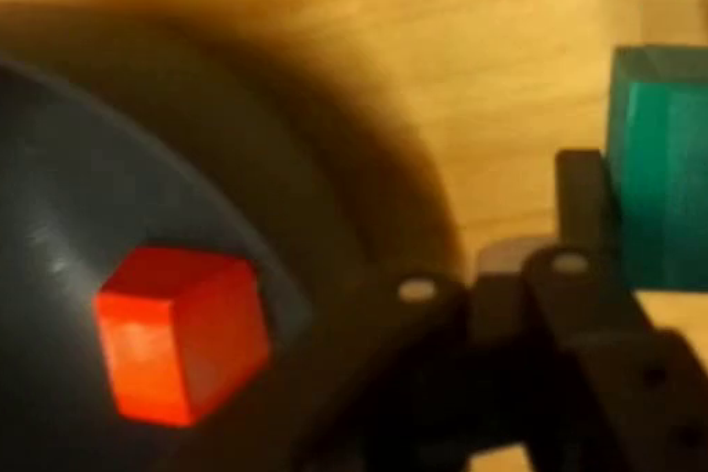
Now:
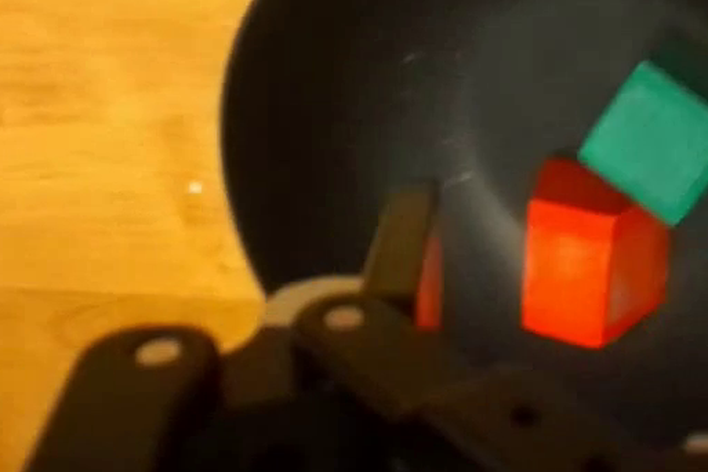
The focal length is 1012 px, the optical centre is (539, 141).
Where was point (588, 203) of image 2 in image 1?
[147, 290]
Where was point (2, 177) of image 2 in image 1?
out of view
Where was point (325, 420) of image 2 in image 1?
on the gripper
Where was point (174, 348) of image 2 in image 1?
on the gripper
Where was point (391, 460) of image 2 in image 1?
on the gripper
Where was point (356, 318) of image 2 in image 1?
on the gripper
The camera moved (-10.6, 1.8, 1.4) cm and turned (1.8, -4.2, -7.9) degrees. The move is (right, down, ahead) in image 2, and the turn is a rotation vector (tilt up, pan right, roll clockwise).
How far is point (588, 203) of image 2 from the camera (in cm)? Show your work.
In image 1: (147, 290)
Lens distortion: small
Without the rotation = (147, 290) rotated by (-1.8, 4.2, 7.9) degrees = (210, 269)
Shift in x = 210 - 588 = -378 px
Pixels from centre = 210 - 539 = -329 px
Depth = (focal length * move right - pixels from centre * move ahead) / shift = (1012 * (-10.6) - (-329) * 1.4) / (-378) = (-10727.2 - (-460.6)) / (-378) = -10266.6 / (-378) = 27.2 cm
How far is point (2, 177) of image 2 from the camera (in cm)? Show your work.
In image 1: out of view, so can't triangulate
Depth: about 42.2 cm
